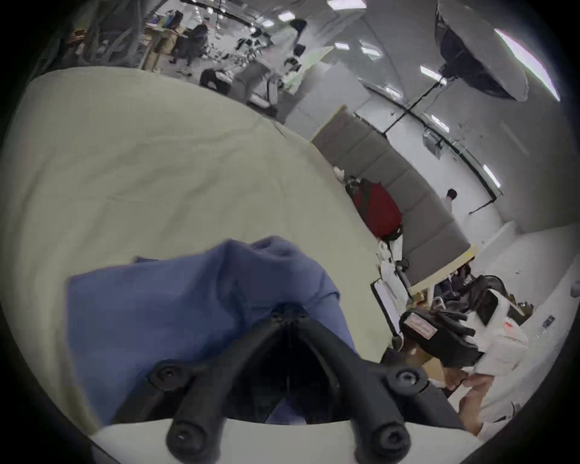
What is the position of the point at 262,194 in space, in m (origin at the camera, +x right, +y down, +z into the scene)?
(-0.051, -0.070, 0.313)

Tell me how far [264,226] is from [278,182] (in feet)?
0.536

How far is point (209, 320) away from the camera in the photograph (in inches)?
4.65

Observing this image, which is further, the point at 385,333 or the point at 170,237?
the point at 385,333

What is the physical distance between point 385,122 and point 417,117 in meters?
1.411

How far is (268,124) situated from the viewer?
2.331ft

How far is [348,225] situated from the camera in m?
0.533

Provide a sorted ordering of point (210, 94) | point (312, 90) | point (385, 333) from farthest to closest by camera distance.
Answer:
point (312, 90)
point (210, 94)
point (385, 333)

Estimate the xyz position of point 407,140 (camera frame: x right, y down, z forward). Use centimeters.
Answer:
(438.9, -347.8, 488.9)

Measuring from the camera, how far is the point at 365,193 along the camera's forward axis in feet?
2.343

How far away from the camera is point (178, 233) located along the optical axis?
0.528ft

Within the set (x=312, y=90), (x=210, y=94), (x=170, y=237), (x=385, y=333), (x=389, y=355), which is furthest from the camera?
(x=312, y=90)

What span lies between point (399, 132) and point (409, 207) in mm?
6720

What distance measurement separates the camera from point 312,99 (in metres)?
2.430

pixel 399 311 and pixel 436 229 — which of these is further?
pixel 436 229

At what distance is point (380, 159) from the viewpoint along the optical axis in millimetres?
788

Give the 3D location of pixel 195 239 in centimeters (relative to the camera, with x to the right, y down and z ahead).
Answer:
(-10.5, 0.8, 17.2)

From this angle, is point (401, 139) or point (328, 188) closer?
point (328, 188)

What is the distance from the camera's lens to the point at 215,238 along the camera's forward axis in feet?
0.627

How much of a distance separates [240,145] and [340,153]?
76.6 cm

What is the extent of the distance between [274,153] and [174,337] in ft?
1.709

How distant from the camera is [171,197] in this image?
17.7 cm

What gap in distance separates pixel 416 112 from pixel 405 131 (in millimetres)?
1002
